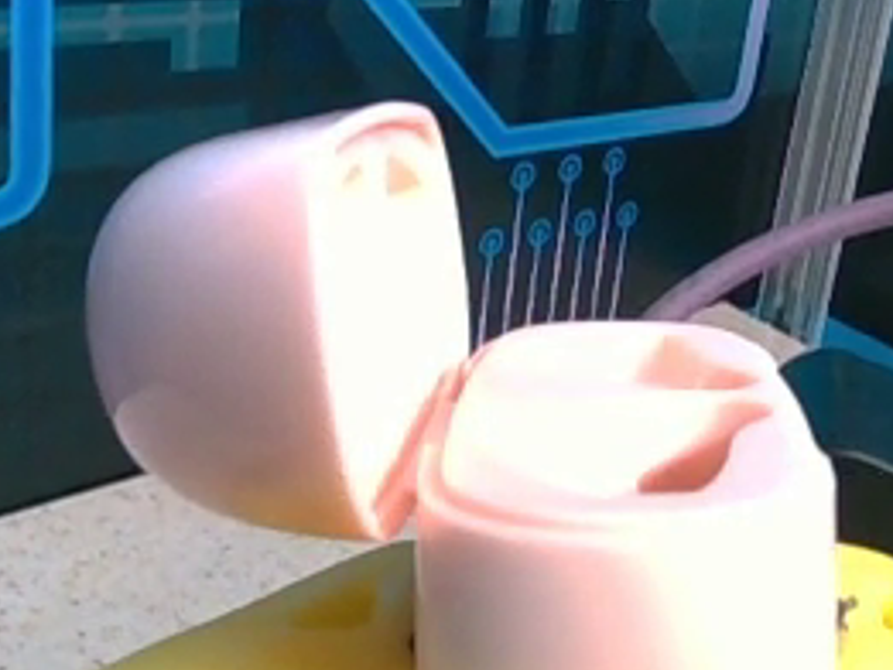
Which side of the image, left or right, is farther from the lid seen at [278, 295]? right
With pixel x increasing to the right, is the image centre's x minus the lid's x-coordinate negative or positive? positive
